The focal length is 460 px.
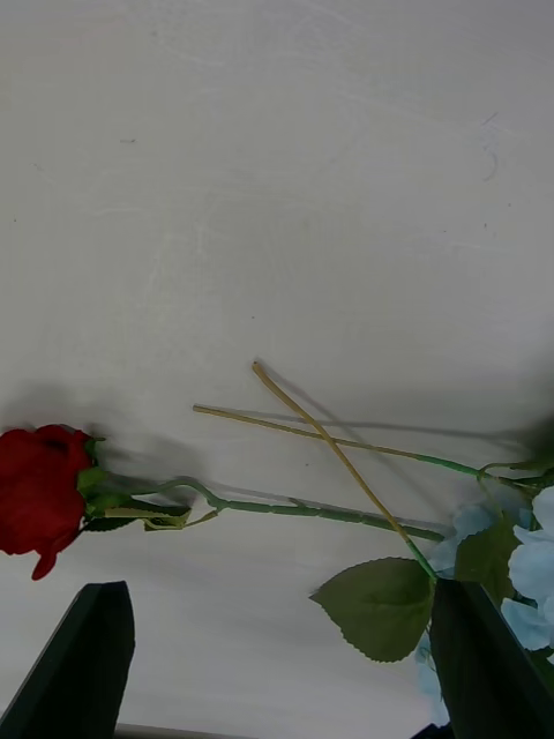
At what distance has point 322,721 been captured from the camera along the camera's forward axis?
0.58 metres

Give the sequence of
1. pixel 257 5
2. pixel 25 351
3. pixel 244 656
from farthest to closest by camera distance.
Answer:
pixel 244 656 > pixel 25 351 > pixel 257 5

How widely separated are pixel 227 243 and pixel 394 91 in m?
0.09

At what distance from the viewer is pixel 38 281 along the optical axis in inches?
8.77

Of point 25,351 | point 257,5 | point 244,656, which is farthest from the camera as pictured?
point 244,656

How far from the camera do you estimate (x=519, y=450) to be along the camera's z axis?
28.1 cm

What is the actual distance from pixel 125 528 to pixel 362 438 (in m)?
0.19

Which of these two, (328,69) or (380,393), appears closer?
(328,69)

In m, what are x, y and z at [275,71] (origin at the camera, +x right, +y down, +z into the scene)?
(0.002, -0.112, 0.168)

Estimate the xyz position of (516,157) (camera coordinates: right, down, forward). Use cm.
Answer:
(10.0, -8.7, 18.3)

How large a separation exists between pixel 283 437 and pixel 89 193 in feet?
0.55

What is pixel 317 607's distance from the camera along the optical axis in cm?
40.3

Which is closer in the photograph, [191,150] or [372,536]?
[191,150]

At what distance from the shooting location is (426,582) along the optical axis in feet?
1.13

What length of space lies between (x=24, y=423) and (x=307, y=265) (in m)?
0.20

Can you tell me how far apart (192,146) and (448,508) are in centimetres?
27.8

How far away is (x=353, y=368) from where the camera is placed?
0.812 feet

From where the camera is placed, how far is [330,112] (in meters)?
0.18

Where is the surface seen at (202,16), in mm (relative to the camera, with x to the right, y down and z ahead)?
(-24, -126, 159)

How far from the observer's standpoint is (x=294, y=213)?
7.83 inches

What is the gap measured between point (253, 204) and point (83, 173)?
73 millimetres

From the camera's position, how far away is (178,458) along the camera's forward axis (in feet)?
0.97

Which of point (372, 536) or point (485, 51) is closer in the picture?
point (485, 51)
